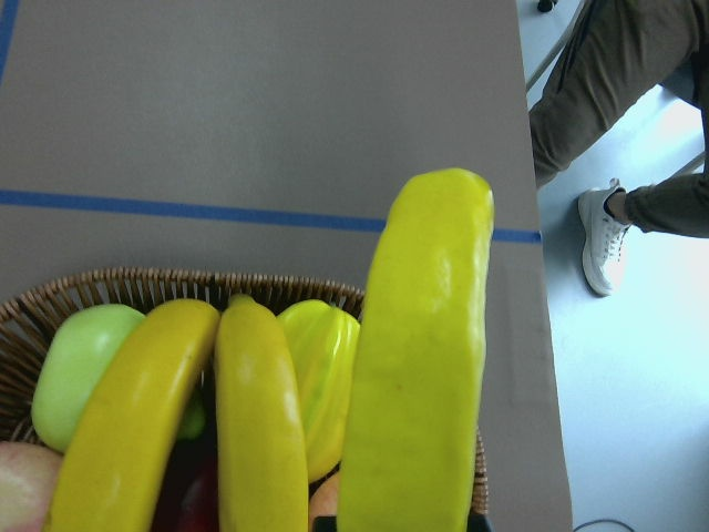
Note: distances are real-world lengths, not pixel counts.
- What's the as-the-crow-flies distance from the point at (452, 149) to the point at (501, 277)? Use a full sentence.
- The point at (452, 149) and the point at (501, 277) sit about 0.109 m from each other.
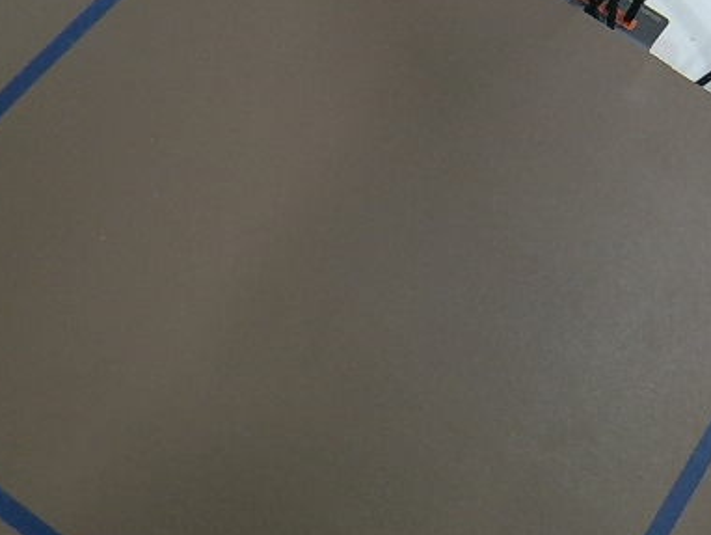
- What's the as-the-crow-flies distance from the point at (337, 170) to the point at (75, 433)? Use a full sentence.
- The point at (337, 170) and the point at (75, 433) sit about 0.185 m from each other.
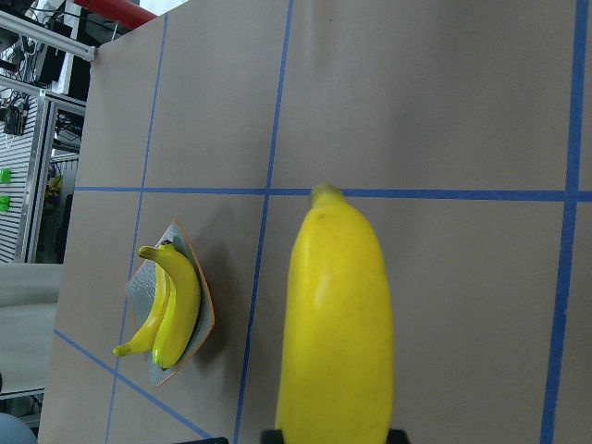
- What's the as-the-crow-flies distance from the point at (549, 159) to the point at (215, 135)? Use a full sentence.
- The point at (549, 159) and the point at (215, 135) sit about 0.541 m from each other.
